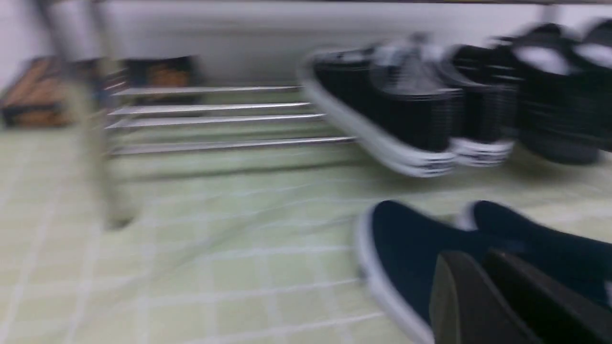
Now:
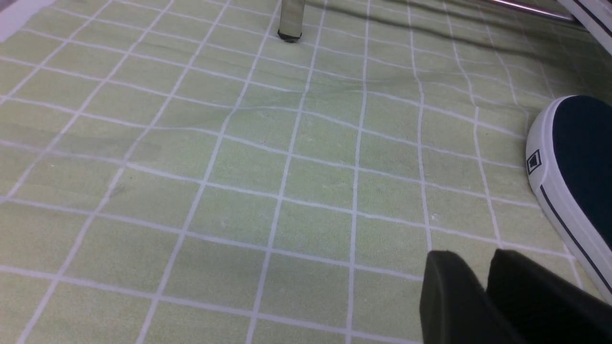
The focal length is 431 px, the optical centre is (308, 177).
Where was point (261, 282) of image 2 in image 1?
out of view
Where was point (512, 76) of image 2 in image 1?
[333, 189]
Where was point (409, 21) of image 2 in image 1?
[235, 165]
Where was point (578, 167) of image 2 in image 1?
[396, 269]
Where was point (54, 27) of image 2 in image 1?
out of view
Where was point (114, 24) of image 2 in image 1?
out of view
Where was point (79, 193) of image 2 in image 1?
out of view
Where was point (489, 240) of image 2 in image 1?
out of view
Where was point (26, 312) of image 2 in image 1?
out of view
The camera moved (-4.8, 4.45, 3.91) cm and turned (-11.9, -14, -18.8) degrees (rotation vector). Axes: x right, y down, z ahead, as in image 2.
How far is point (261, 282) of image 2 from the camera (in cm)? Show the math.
In image 1: out of view, so can't triangulate
Estimated depth ~ 23.1 cm
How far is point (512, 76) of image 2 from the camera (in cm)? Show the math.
In image 1: (333, 189)
Lens distortion: small
With the camera's turn undone = (333, 189) rotated by (11.9, 14, 18.8) degrees = (452, 124)
Parallax in x = 452 - 512 = -60 px
Pixels from centre = 452 - 308 = 144 px
Depth = (focal length * move right - pixels from centre * move ahead) / parallax = (431 * (-4.8) - 144 * 3.91) / (-60) = (-2068.8 - 563.04) / (-60) = -2631.84 / (-60) = 43.9 cm
